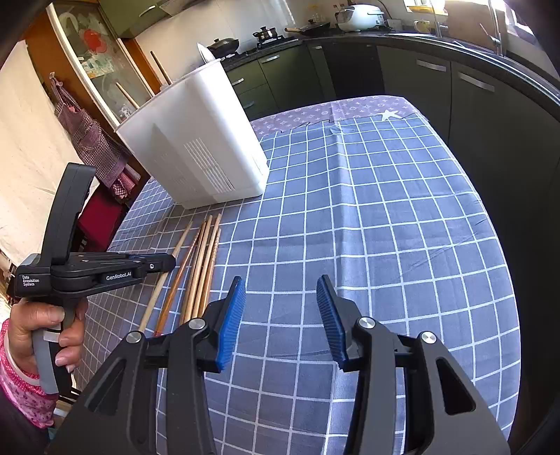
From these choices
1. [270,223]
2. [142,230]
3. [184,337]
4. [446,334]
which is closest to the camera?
[184,337]

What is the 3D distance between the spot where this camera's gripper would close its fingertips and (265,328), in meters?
0.048

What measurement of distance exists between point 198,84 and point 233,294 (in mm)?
163

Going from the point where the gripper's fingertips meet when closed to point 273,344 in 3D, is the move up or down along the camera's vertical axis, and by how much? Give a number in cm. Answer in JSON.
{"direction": "down", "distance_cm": 4.8}

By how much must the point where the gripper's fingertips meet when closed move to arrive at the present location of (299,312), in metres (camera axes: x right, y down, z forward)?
(0.015, 0.024, 0.025)

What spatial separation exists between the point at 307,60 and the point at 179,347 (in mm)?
1828

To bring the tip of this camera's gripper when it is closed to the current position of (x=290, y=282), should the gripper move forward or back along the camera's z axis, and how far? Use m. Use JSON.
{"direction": "forward", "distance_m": 0.043}

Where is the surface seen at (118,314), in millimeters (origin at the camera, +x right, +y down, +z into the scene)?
(-220, 116, 221)

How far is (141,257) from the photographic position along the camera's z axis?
190 millimetres

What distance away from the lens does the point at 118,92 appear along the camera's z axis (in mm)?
893

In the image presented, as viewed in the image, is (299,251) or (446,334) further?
(299,251)

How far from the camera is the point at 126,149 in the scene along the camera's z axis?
962mm

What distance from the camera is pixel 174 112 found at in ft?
0.526

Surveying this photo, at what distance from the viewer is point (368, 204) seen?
0.188m

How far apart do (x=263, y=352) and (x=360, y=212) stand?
0.144 metres

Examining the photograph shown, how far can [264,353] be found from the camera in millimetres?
142

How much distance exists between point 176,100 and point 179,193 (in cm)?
13.7

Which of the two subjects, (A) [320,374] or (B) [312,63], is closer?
(A) [320,374]

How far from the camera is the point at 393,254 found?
152mm

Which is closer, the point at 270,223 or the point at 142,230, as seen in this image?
the point at 270,223

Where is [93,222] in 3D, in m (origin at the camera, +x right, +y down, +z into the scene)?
(-1.111, -0.052, 0.947)

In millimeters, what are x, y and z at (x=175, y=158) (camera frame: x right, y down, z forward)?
(-114, -80, 210)

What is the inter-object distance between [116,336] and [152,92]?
1967 mm

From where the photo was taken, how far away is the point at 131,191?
47.01 inches

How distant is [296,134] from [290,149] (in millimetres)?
40

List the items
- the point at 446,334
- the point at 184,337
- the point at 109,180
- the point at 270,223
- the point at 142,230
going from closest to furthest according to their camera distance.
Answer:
the point at 184,337 < the point at 446,334 < the point at 270,223 < the point at 142,230 < the point at 109,180

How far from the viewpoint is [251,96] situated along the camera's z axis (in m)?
1.429
